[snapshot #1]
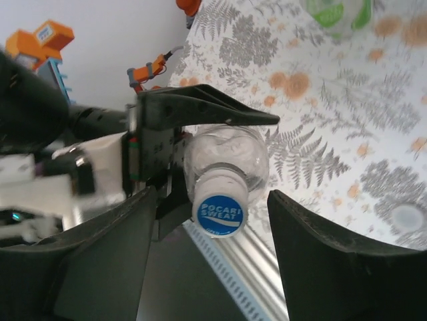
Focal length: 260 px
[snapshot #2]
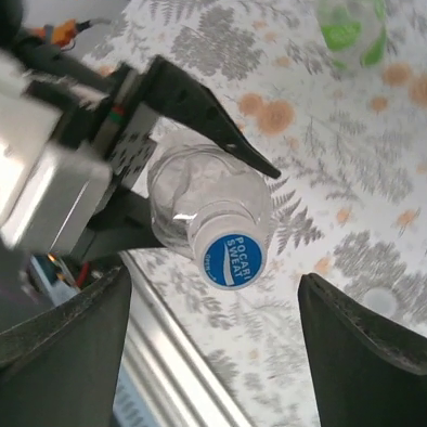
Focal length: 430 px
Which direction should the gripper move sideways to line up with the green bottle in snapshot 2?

Right.

